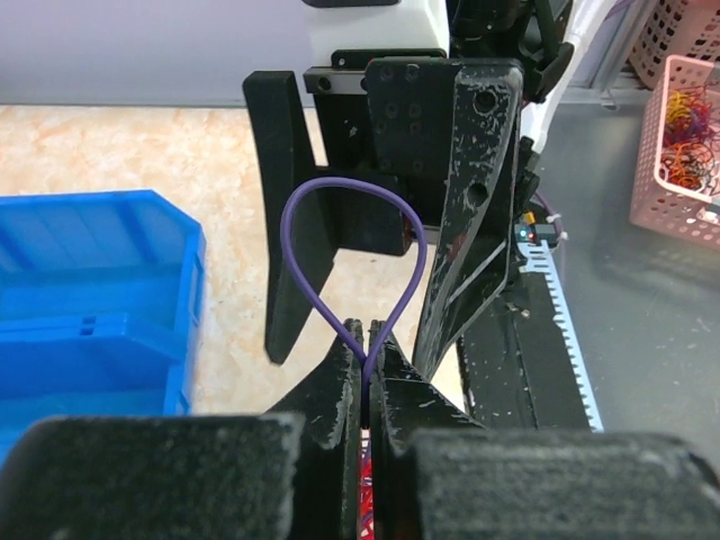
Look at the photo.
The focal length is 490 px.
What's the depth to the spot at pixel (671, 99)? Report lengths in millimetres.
The spot at pixel (671, 99) has a depth from the camera of 694 millimetres.

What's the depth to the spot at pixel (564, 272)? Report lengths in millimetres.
The spot at pixel (564, 272) has a depth from the camera of 585 millimetres.

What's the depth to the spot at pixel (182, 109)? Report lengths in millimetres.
The spot at pixel (182, 109) has a depth from the camera of 735 millimetres.

